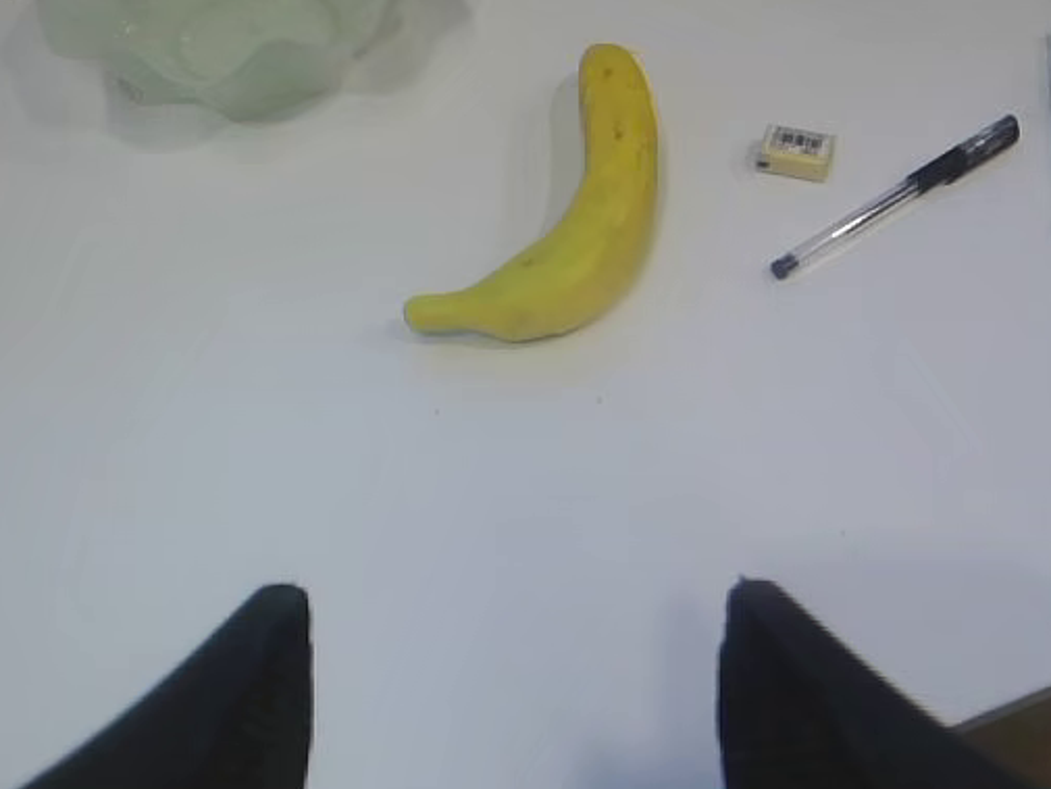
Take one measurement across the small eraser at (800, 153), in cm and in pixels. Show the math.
True size ≈ 3.3 cm
Endpoints: (760, 146), (832, 160)
Size in the image = √((832 - 760)² + (160 - 146)²) = 73 px
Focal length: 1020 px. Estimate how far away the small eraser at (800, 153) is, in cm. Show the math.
Distance = focal length × true size / size in the image = 1020 × 3.3 / 73 = 46.1 cm
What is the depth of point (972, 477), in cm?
38.2
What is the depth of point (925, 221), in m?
0.460
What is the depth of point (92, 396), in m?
0.433
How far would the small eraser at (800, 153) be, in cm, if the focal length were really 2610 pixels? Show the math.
Distance = focal length × true size / size in the image = 2610 × 3.3 / 73 = 118.0 cm
